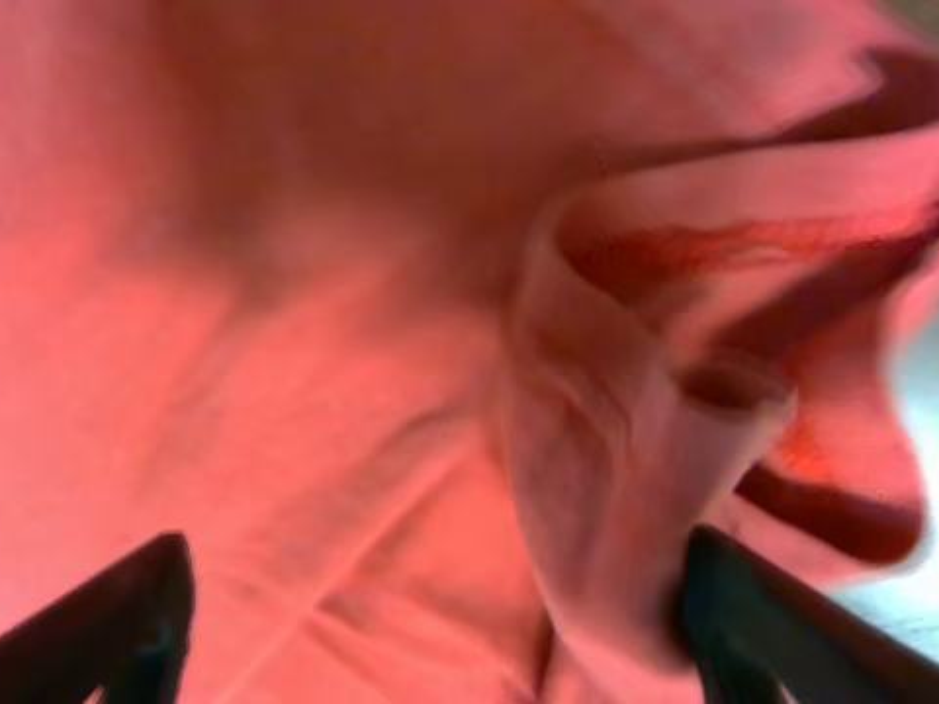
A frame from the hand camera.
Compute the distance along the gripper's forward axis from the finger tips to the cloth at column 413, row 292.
Looks like 0.053 m.

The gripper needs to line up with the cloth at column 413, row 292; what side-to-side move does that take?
0.004 m left, more or less.

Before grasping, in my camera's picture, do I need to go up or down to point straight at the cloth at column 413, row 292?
Camera frame says up.

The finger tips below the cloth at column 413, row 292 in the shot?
Yes.

